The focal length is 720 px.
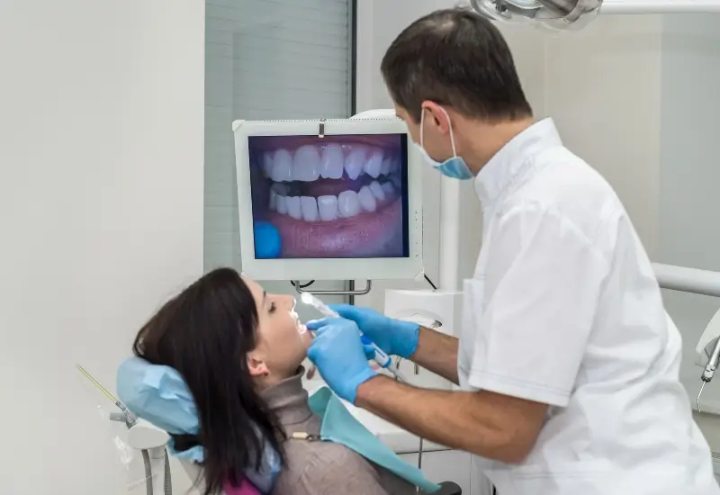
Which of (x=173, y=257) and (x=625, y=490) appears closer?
(x=625, y=490)

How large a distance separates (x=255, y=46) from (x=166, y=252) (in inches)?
40.1

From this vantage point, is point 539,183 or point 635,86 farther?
point 635,86

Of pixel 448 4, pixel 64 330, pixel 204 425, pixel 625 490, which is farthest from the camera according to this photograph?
pixel 448 4

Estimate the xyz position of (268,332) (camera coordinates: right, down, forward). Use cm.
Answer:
(-18, 17, 142)

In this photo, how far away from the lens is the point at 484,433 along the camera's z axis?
1070 mm

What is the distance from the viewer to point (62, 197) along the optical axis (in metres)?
1.77

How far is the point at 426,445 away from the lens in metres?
1.86

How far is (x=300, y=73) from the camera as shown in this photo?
268 cm

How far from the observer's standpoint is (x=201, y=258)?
6.32 ft

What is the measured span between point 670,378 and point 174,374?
848 millimetres

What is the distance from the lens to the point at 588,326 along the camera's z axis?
105cm

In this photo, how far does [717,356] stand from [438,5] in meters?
1.43

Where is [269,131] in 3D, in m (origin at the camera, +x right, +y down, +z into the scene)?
(-0.23, -0.30, 1.86)

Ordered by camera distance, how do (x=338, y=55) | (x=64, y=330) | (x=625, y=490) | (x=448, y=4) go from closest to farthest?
(x=625, y=490), (x=64, y=330), (x=448, y=4), (x=338, y=55)

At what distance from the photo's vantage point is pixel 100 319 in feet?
5.96

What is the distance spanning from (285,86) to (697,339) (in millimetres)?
1608

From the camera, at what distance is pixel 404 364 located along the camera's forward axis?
7.04ft

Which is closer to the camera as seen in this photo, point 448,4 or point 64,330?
point 64,330

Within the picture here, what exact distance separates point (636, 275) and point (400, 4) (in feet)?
5.56

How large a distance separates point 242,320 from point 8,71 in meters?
0.88

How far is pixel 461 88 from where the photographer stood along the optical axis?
3.83 ft

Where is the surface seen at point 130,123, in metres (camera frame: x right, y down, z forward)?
(-0.59, -0.32, 1.84)
